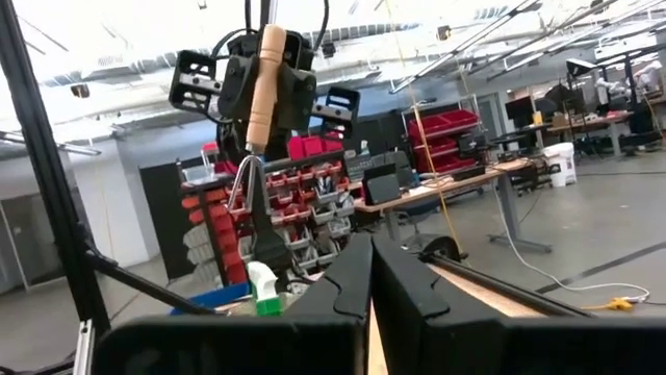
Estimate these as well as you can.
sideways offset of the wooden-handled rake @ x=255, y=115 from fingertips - left by 7cm
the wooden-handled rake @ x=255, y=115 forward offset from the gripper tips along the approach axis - 17cm
